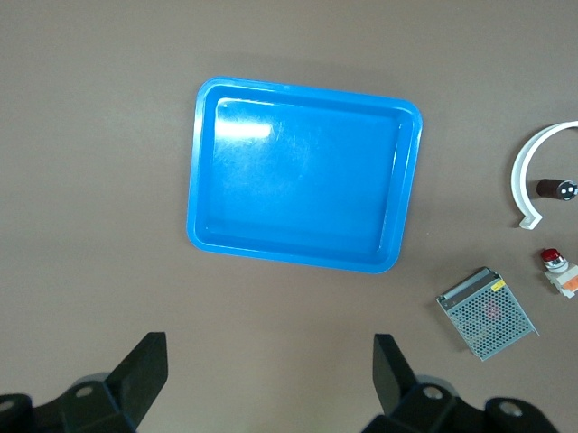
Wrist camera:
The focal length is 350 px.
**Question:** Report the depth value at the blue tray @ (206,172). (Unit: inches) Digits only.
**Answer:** 21.5

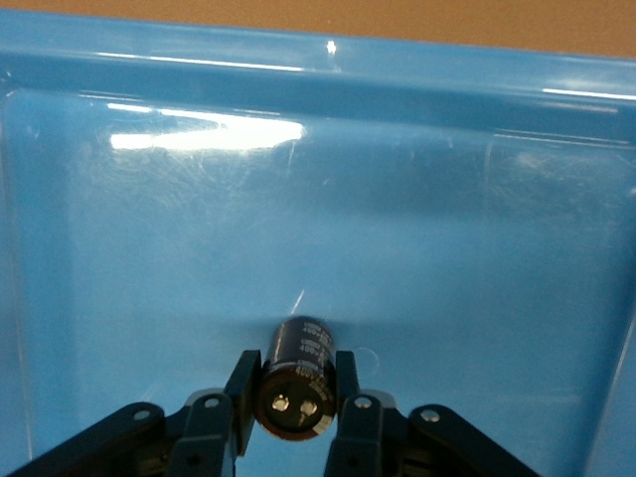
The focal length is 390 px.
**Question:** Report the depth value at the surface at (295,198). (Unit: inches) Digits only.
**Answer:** 6.6

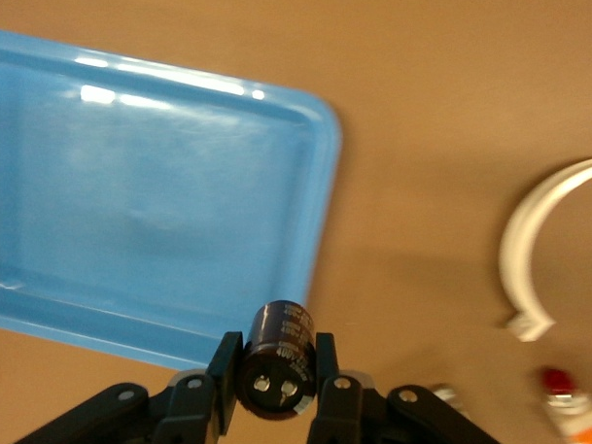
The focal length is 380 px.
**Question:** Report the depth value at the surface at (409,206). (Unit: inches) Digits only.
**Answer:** 12.8

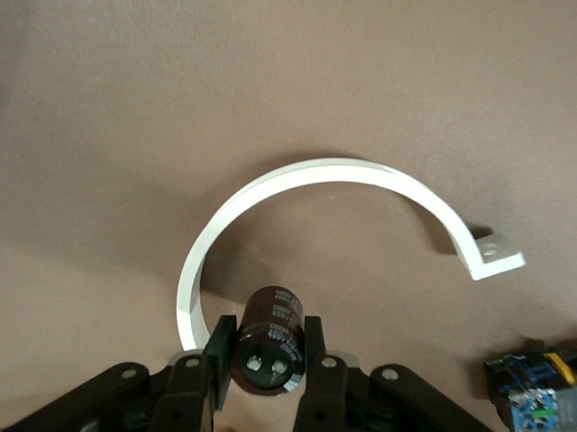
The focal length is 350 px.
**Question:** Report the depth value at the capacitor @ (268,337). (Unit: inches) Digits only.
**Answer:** 5.3

